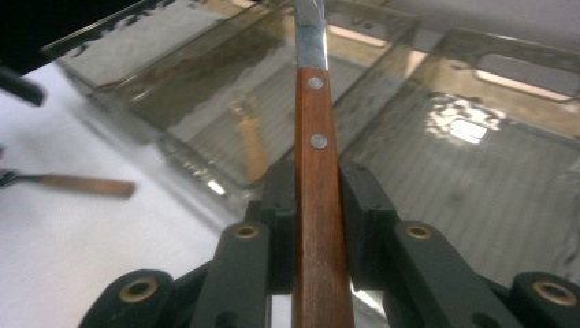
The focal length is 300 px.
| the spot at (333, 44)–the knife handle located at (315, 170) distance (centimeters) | 35.5 |
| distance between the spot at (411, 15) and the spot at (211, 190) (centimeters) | 27.0 |
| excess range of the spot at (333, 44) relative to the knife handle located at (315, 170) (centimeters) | 31.2 |
